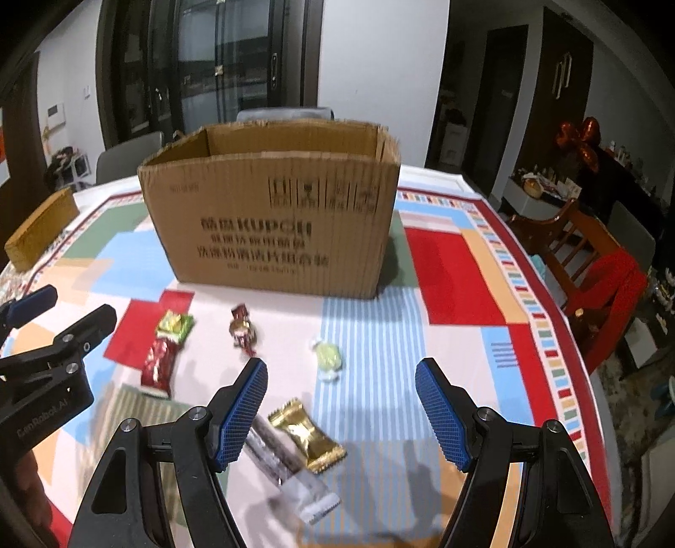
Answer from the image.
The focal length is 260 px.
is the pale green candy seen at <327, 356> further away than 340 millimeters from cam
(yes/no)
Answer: no
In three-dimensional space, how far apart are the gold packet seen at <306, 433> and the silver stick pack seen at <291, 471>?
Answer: Around 3.2 centimeters, point to point.
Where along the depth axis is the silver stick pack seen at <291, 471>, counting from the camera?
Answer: Approximately 14.1 centimeters.
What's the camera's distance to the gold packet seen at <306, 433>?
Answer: I'd say 16.7 centimeters.
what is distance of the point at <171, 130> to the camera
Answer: About 120.2 centimeters from the camera.
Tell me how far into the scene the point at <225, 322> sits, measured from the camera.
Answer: Depth: 23.9 centimeters.
